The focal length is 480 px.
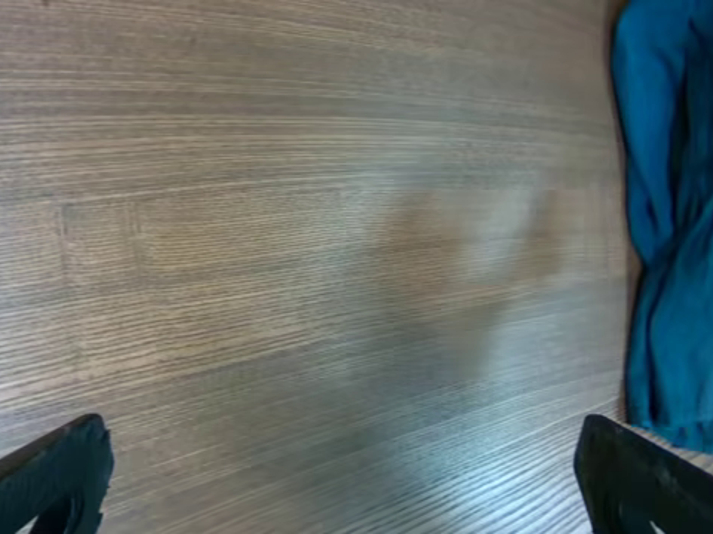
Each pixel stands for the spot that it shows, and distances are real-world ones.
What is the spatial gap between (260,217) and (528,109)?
283 mm

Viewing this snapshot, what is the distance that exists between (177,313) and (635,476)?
24.7 cm

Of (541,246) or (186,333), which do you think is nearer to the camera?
(186,333)

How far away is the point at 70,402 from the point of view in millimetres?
244

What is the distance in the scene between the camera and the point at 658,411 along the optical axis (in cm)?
50.6

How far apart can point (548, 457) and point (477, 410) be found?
0.10 m

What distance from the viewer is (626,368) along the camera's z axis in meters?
0.50

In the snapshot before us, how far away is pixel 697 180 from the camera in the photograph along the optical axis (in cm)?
49.5

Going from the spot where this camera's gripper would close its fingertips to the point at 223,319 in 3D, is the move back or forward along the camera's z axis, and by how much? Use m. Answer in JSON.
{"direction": "forward", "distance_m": 0.193}

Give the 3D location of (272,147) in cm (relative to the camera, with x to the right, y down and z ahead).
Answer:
(-5.5, -7.8, 31.2)

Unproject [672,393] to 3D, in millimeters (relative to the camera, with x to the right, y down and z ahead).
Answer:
(332, 134, 509)

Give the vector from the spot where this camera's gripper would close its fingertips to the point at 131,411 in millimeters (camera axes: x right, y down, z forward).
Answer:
(-120, 45, 163)

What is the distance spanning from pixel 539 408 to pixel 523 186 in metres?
0.20

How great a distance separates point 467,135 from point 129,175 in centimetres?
26.3

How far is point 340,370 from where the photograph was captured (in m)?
0.33

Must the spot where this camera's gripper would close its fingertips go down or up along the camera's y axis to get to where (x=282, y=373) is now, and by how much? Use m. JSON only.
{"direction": "down", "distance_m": 0.033}

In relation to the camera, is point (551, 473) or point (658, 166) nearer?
point (551, 473)

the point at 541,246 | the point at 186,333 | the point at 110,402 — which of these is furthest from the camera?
the point at 541,246

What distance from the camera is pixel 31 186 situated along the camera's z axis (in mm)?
242

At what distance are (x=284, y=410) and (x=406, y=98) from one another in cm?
24.5

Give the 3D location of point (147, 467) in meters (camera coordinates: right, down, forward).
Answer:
(-0.115, 0.111, 0.261)

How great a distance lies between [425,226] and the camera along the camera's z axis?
37.3cm

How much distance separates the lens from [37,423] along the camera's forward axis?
23.6 cm

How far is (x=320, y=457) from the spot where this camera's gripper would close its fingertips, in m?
0.24

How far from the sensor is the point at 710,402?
0.55 metres

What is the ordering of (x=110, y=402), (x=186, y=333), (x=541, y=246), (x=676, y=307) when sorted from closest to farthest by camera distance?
(x=110, y=402), (x=186, y=333), (x=541, y=246), (x=676, y=307)

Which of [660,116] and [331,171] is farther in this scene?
[660,116]
